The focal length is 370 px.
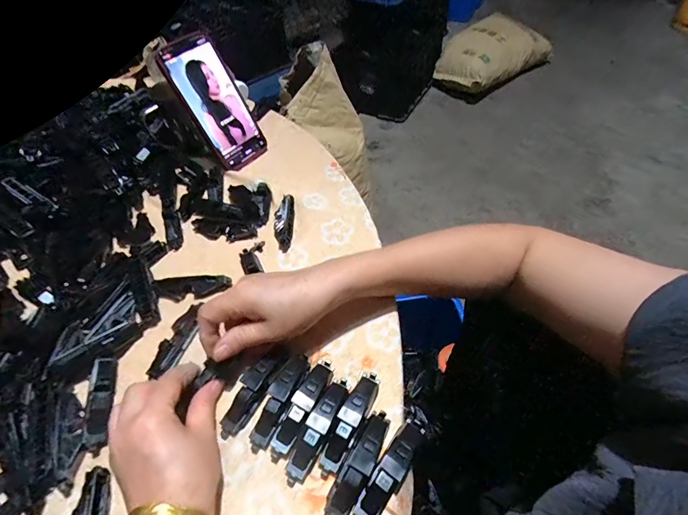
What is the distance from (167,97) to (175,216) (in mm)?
160

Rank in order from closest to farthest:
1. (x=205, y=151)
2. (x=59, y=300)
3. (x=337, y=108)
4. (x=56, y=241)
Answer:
1. (x=59, y=300)
2. (x=56, y=241)
3. (x=205, y=151)
4. (x=337, y=108)

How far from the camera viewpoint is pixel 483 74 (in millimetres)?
1338

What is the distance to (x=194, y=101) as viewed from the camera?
0.45 metres

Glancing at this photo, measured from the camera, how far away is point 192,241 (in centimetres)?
42.6

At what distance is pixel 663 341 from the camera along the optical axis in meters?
0.22

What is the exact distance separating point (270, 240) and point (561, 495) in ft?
1.13

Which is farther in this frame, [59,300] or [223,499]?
[59,300]

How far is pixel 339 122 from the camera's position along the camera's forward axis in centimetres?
96.2

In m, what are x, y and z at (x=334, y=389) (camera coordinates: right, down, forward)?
(-0.008, 0.110, 0.305)

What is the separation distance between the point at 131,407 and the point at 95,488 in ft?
0.23

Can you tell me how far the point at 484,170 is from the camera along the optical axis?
5.160 ft

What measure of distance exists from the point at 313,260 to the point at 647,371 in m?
0.29

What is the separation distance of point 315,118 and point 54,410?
2.557ft

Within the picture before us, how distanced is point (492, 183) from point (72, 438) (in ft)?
5.02

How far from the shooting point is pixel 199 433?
0.27 metres

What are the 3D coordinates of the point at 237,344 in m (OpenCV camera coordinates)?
(-0.086, 0.070, 0.297)

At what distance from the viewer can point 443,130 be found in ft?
5.29

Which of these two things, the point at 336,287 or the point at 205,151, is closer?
the point at 336,287

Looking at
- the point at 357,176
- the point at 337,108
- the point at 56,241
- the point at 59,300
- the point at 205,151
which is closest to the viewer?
the point at 59,300

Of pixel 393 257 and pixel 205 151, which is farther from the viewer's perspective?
pixel 205 151

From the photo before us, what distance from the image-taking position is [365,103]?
1.61 meters

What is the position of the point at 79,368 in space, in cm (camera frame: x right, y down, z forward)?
(-23.5, 9.9, 32.6)
